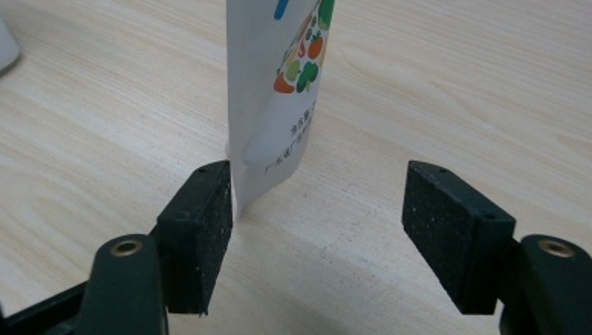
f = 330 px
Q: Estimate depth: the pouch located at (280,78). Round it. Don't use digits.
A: Five inches.
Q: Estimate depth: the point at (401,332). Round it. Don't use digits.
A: Five inches.
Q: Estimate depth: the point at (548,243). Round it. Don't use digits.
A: Three inches.
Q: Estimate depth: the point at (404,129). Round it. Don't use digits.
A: Eight inches.
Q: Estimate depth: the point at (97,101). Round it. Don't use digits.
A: Seven inches.
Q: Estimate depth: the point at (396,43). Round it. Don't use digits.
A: Ten inches.
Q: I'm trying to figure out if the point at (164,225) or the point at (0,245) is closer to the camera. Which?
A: The point at (164,225).
